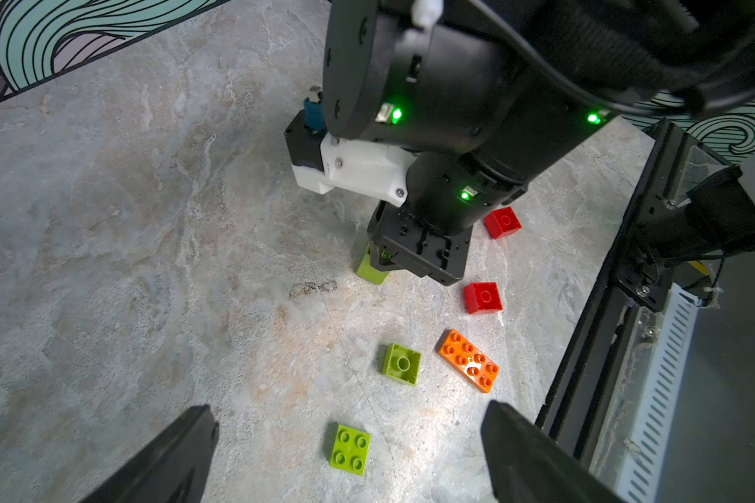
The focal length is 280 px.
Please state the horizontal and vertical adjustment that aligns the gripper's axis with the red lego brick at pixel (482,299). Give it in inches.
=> Aligning the claw with the red lego brick at pixel (482,299) in the gripper frame takes 6.2 in to the right and 4.0 in down.
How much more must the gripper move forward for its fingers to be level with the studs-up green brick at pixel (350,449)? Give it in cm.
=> 9.8 cm or so.
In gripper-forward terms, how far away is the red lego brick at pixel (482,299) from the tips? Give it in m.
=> About 0.208 m, forward only.
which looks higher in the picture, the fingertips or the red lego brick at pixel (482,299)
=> In the picture, the red lego brick at pixel (482,299) appears higher than the fingertips.
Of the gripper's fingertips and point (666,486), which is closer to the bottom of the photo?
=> Point (666,486) is nearer the bottom of the photo than the gripper's fingertips.
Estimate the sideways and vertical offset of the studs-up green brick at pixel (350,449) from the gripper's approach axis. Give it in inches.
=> In the end effector's frame, pointing the fingers straight at the studs-up green brick at pixel (350,449) calls for a shift of 0.1 in to the right and 7.2 in down.
